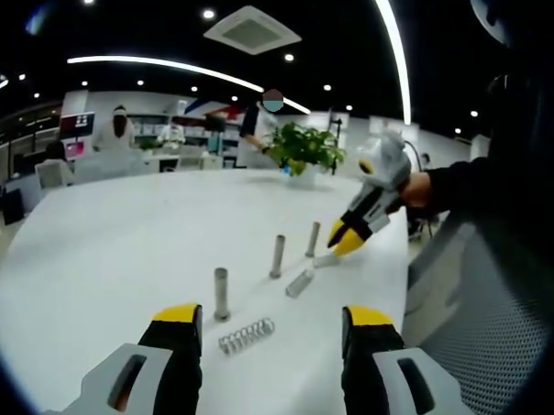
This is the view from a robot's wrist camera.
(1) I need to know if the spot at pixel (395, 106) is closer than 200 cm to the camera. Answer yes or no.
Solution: no
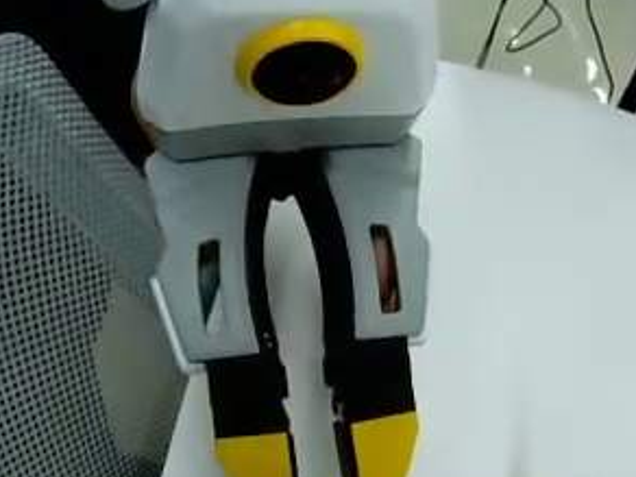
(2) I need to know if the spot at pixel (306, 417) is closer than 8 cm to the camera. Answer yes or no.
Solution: no
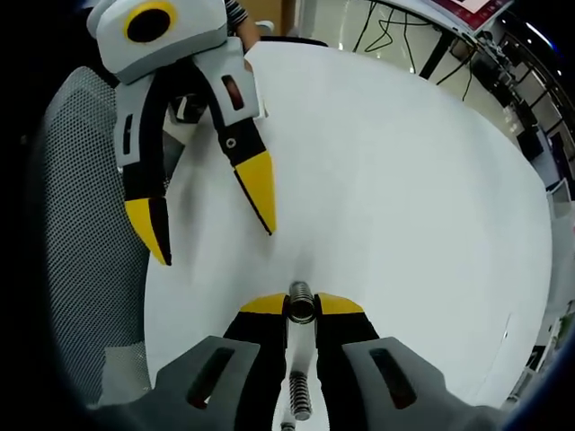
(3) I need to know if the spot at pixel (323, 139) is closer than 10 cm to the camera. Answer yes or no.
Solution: no
